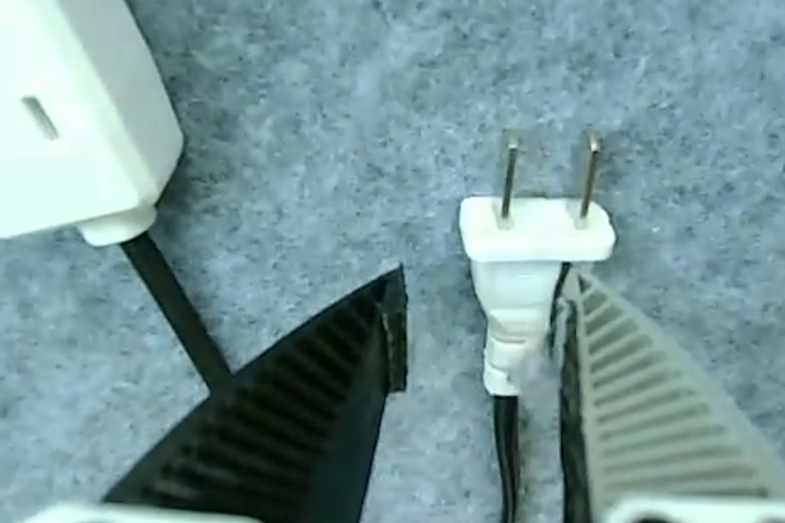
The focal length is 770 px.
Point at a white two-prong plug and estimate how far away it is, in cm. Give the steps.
Location: (520, 243)
Endpoints: (471, 270), (612, 248)
Apparent span = √((612 - 471)² + (270 - 248)²) = 143 px
True span ≈ 2.2 cm
Distance from the camera = focal length · true span / apparent span = 770 · 2.2 / 143 = 11.8 cm
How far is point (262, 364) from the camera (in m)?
0.103
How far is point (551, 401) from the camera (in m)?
0.145
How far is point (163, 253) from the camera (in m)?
0.125
